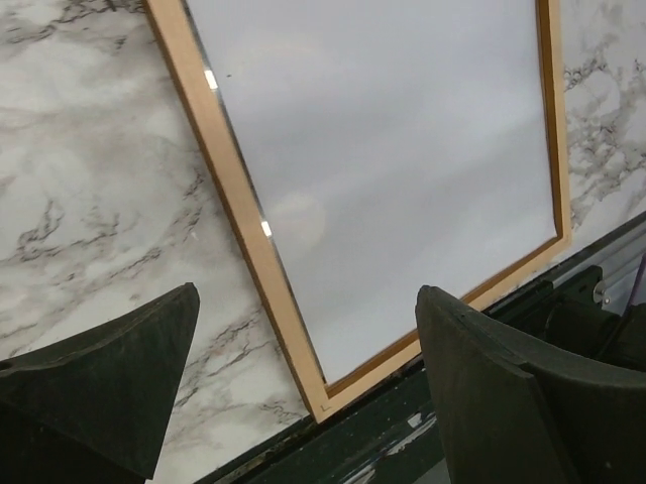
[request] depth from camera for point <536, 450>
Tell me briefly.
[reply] Point <536, 450> has a depth from the camera of 6.7 centimeters.
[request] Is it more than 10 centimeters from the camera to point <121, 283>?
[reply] yep
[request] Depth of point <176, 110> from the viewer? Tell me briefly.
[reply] Point <176, 110> appears at a camera distance of 22.9 centimeters.
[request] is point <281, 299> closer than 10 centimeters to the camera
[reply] nope
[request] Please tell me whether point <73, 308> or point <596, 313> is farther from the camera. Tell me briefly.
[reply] Comparing point <73, 308> with point <596, 313>, the object at greater depth is point <596, 313>.
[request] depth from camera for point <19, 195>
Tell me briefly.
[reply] Point <19, 195> is at a depth of 20.2 centimeters.
